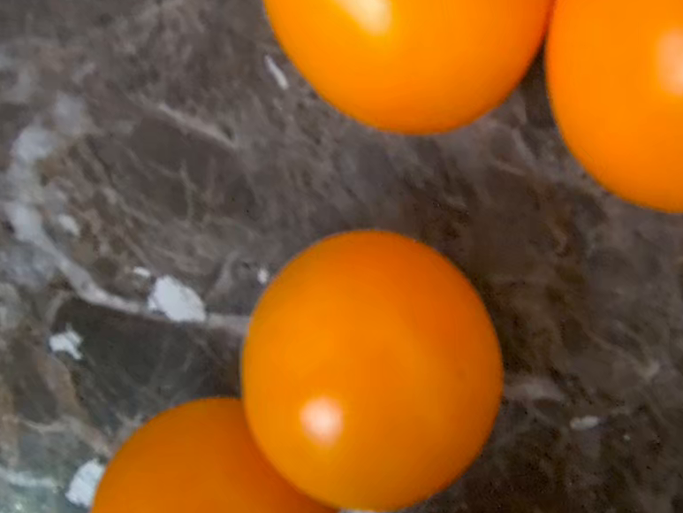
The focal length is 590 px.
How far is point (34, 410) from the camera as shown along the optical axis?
119mm

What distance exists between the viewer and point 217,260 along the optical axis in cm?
10.3

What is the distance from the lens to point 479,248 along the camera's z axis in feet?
0.29

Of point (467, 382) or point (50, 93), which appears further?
point (50, 93)

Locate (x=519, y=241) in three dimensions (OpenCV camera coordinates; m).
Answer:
(0.027, -0.002, 0.085)

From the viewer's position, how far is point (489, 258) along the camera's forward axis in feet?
0.29

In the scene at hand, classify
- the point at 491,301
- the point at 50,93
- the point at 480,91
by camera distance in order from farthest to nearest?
the point at 50,93 > the point at 491,301 > the point at 480,91

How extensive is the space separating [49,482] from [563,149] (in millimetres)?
108

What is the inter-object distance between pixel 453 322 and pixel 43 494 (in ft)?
0.31

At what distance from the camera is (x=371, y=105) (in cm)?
6.8

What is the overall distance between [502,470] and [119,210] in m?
0.07

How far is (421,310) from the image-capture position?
2.61 inches

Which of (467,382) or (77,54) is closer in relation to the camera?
(467,382)

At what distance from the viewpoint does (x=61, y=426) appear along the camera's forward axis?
0.388 ft

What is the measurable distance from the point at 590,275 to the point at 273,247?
4.9 cm

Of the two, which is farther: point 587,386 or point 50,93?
point 50,93

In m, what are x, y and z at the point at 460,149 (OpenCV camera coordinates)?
(0.018, -0.014, 0.087)

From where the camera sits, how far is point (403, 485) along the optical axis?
2.65 inches

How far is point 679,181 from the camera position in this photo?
5.6cm

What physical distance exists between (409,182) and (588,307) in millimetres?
32

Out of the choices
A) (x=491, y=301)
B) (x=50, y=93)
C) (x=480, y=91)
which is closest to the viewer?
(x=480, y=91)

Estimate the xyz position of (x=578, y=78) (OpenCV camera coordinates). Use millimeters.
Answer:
(25, -17, 59)

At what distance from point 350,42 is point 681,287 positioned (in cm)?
5.5
